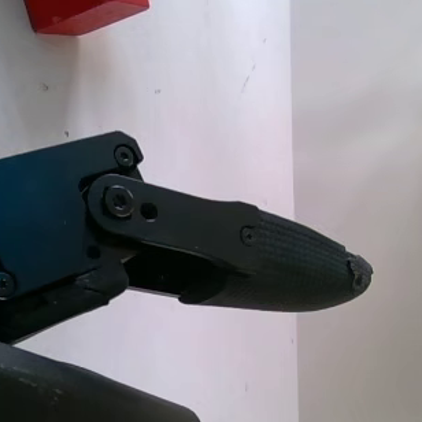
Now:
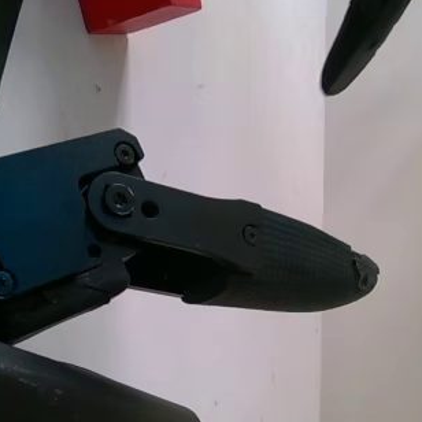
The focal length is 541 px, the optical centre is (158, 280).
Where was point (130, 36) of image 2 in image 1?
[81, 37]
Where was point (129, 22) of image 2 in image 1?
[76, 20]
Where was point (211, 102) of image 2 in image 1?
[171, 108]
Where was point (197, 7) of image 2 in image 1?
[145, 6]
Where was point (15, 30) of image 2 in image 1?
out of view
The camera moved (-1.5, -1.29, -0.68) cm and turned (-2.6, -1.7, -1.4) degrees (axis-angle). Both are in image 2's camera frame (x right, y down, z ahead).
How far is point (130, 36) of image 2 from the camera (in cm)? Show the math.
Same point in image 1: (81, 37)
Lens distortion: small
Without the rotation = (81, 37) rotated by (2.6, 1.7, 1.4) degrees = (102, 6)
Disparity in y = 6 - 36 = -30 px
Pixels from centre = 6 - 280 = -274 px
Depth = (focal length · move down - pixels from centre · move ahead) / disparity = (541 · (-1.29) - (-274) · (-0.68)) / (-30) = (-697.89 - 186.32) / (-30) = -884.21 / (-30) = 29.5 cm
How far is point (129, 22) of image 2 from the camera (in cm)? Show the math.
Same point in image 1: (76, 20)
Lens distortion: small
Without the rotation = (76, 20) rotated by (2.6, 1.7, 1.4) degrees = (97, -12)
Disparity in y = -12 - 22 = -34 px
Pixels from centre = -12 - 280 = -292 px
Depth = (focal length · move down - pixels from centre · move ahead) / disparity = (541 · (-1.29) - (-292) · (-0.68)) / (-34) = (-697.89 - 198.56) / (-34) = -896.45 / (-34) = 26.4 cm
